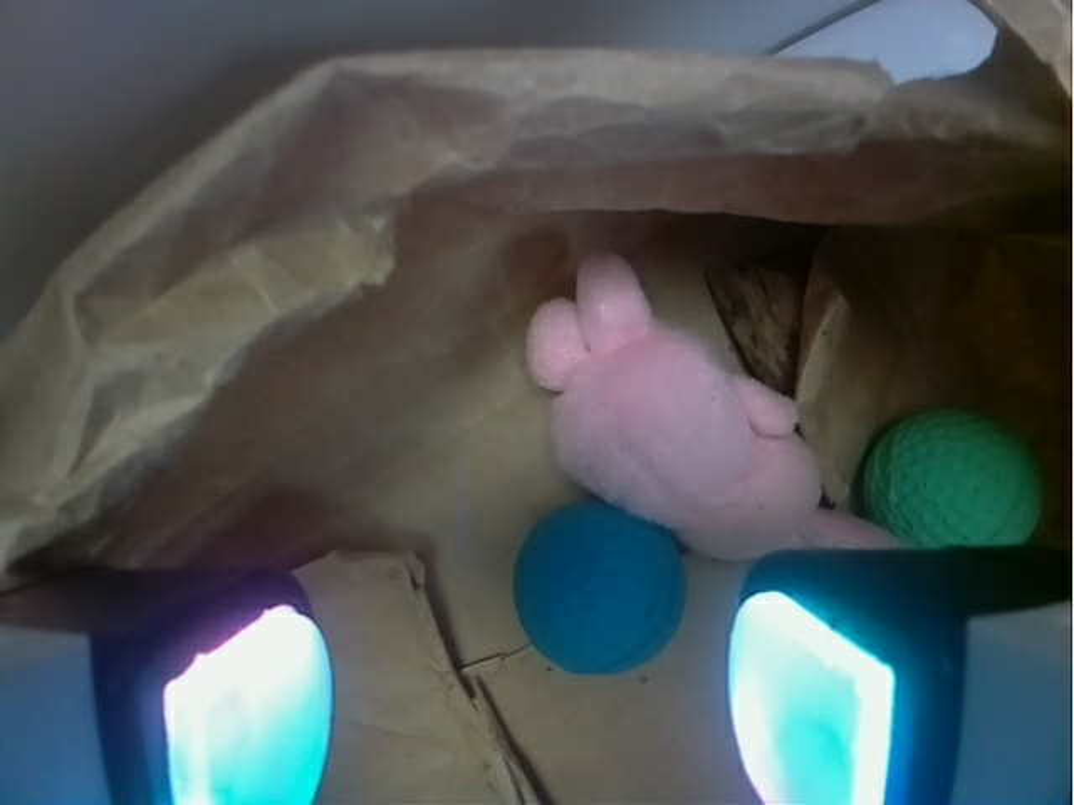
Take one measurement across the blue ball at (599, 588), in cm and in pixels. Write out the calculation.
True size: about 3.7 cm
Opposite edges: (514, 588), (685, 588)
Size in the image = 685 - 514 = 171 px
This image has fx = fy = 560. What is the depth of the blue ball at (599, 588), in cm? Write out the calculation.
Depth = focal length * true size / size in the image = 560 * 3.7 / 171 = 12.1 cm
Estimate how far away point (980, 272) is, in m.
0.127
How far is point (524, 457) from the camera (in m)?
0.143
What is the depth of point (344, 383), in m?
0.130
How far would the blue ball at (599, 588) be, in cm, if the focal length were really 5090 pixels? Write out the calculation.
Depth = focal length * true size / size in the image = 5090 * 3.7 / 171 = 110.1 cm
